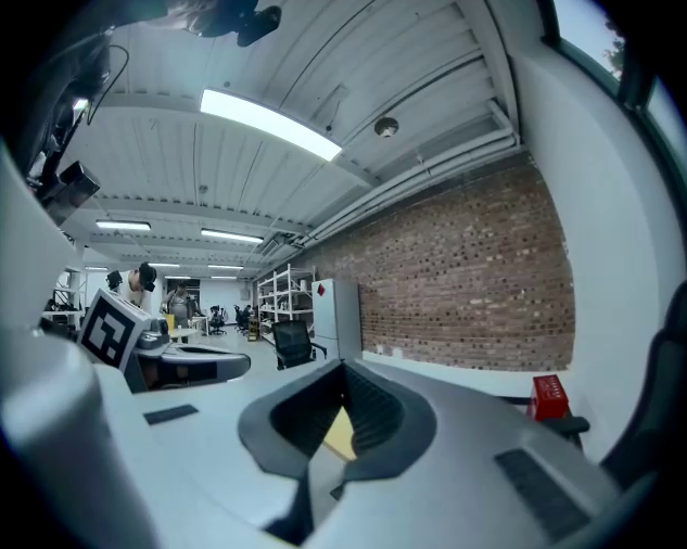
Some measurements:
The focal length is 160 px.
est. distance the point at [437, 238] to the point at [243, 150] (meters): 2.38
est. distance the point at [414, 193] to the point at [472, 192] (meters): 0.74
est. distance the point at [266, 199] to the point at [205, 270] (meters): 4.01
